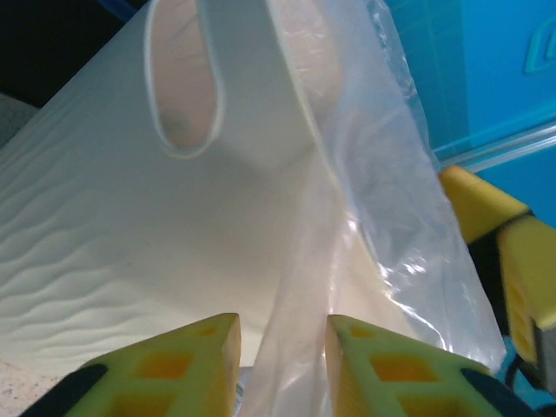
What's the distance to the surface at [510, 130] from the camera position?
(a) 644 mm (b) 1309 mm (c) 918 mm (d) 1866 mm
a
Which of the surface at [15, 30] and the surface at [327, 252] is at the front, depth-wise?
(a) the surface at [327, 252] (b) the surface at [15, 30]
a
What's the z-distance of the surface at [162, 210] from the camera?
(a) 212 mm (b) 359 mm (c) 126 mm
c
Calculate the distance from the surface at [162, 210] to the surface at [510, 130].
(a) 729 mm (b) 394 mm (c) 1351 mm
a
